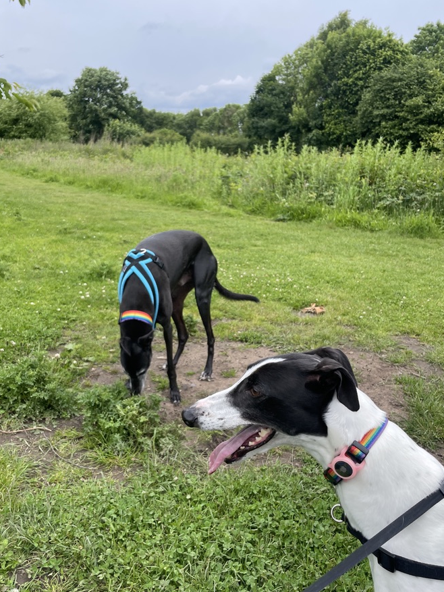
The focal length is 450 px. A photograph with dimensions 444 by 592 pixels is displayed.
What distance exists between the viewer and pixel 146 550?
86.5 inches

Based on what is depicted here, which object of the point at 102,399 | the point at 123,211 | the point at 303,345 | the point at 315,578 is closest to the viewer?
the point at 315,578

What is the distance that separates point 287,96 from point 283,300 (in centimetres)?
3445

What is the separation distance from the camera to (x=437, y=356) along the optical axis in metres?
4.40

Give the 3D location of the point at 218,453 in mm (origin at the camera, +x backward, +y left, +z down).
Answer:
(-2000, 14, 707)

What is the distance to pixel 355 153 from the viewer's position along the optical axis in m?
13.3

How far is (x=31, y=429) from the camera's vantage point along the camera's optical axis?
3.14 metres

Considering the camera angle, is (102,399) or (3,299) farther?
(3,299)

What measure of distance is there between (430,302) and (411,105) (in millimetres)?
22315

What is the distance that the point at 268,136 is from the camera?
121 ft

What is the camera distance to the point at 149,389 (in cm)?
393

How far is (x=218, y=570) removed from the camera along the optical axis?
2130 millimetres

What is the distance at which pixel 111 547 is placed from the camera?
2209 millimetres

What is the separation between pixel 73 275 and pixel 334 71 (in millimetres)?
31747

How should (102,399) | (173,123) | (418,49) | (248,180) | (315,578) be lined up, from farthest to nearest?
(173,123) > (418,49) > (248,180) > (102,399) > (315,578)

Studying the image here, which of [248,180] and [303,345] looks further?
[248,180]

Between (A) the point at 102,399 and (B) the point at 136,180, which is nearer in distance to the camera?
(A) the point at 102,399

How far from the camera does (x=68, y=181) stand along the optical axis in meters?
16.0

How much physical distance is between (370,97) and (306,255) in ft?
74.1

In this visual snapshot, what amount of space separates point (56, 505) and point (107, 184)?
1396 centimetres

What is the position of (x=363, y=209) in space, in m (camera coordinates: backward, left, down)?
(-11.78, -3.72, -2.27)

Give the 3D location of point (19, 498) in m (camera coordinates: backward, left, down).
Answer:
(-2.45, 1.12, 1.12)

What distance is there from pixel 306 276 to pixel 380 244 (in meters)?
3.28
